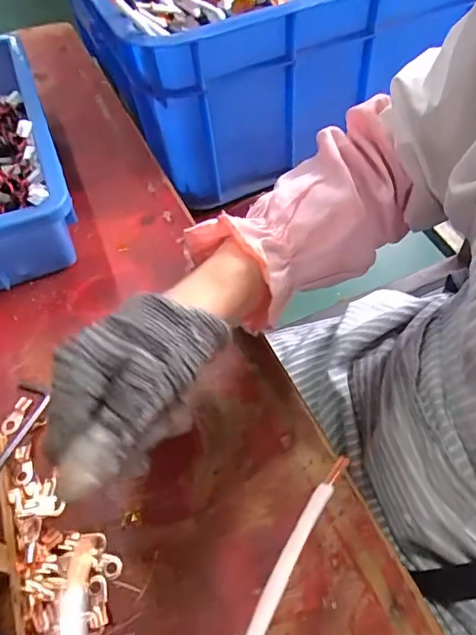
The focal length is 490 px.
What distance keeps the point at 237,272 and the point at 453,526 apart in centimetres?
25.2

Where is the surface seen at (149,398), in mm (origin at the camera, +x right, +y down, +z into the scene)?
(-40, 37, 234)

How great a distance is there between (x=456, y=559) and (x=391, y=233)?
0.788 feet

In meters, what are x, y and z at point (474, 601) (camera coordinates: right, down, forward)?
(0.167, 0.200, 0.351)

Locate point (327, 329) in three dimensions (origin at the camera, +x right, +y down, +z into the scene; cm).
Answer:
(10.1, 1.3, 54.5)

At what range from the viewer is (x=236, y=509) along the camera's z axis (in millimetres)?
304

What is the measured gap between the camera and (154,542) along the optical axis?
0.299 metres

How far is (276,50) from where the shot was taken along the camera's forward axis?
404 mm

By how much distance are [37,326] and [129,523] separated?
0.166 metres

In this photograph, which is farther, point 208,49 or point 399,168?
point 208,49

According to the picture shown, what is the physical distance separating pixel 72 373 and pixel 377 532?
7.62 inches

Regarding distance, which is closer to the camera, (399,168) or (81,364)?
(81,364)

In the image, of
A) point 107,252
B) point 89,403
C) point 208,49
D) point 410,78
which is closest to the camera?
point 89,403

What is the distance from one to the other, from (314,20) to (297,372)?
1.100ft

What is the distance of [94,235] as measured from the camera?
0.429 m

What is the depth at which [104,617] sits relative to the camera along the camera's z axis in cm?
28.0

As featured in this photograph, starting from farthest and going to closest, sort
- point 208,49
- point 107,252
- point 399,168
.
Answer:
1. point 107,252
2. point 208,49
3. point 399,168

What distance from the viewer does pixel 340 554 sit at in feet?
0.938

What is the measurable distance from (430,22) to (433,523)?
0.457 meters

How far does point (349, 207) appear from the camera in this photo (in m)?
0.302

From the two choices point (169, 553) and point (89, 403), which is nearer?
point (89, 403)

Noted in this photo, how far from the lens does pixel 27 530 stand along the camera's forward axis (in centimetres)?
30.6

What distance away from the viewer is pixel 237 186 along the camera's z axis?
52.3 centimetres
